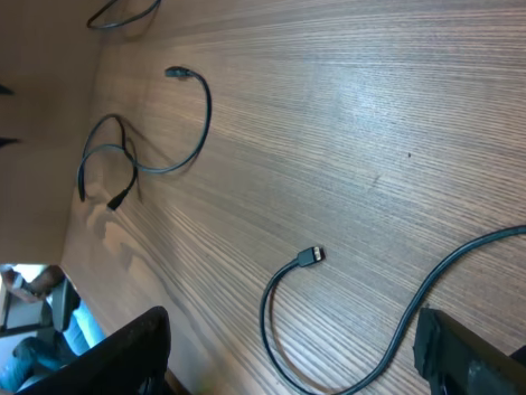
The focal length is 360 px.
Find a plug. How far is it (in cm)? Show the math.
Pixel: (311, 255)
Edge pixels: (296, 261), (324, 252)
Span in the image = √((324 - 296)² + (261 - 252)²) = 29 px
Real span ≈ 2.9 cm
Depth = focal length · real span / span in the image = 360 · 2.9 / 29 = 36.0 cm
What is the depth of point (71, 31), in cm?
72.6
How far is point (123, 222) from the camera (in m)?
0.631
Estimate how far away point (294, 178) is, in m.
0.373
